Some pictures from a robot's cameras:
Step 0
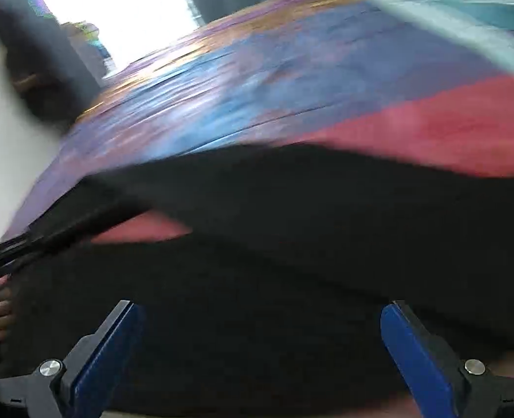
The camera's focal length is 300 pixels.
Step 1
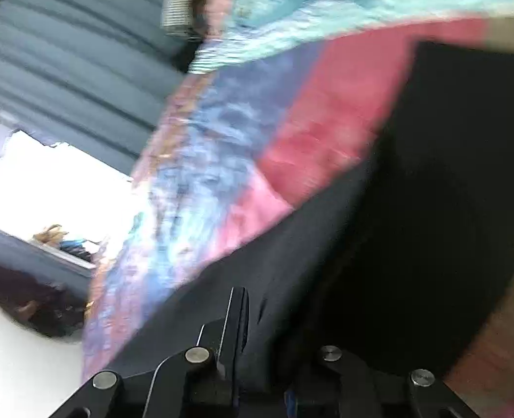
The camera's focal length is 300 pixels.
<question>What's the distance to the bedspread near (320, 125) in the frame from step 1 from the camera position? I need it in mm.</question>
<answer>273</answer>
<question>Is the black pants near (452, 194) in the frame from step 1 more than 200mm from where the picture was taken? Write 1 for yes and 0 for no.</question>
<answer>0</answer>
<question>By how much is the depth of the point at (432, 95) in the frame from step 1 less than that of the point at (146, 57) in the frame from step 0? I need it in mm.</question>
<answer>1327</answer>
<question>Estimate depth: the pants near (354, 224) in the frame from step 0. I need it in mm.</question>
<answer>237</answer>
